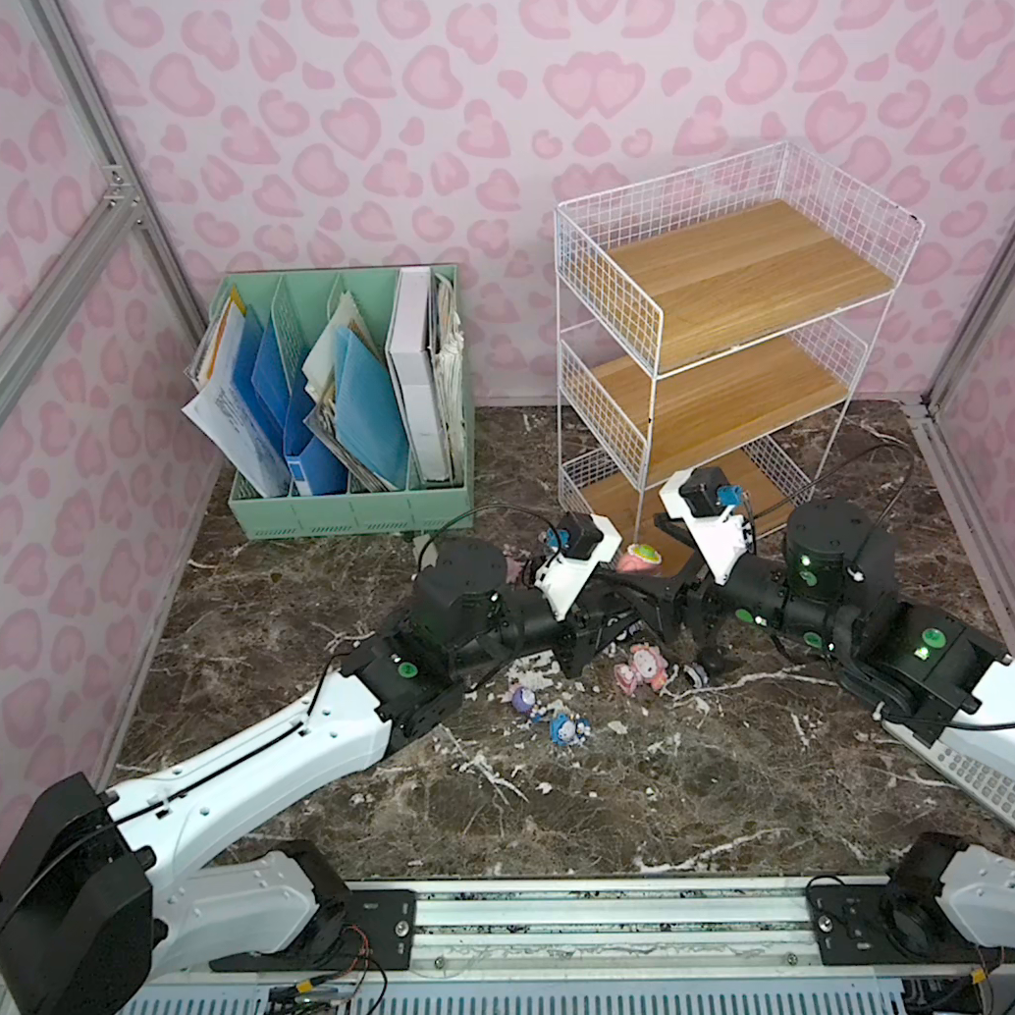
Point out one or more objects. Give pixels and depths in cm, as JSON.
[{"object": "blue Doraemon figurine", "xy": [565, 730], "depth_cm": 86.0}, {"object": "mint green file organizer", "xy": [371, 510], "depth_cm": 103.1}, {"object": "papers and folders", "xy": [359, 414], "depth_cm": 95.7}, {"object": "aluminium base rail", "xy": [369, 928], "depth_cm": 74.9}]
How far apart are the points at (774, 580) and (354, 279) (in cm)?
73.2
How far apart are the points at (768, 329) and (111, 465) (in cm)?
82.5
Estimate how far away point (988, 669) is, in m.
0.498
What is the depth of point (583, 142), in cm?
94.8
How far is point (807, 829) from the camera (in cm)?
81.2
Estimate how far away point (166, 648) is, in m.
0.962
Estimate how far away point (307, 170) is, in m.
0.965
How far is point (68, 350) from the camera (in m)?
0.875
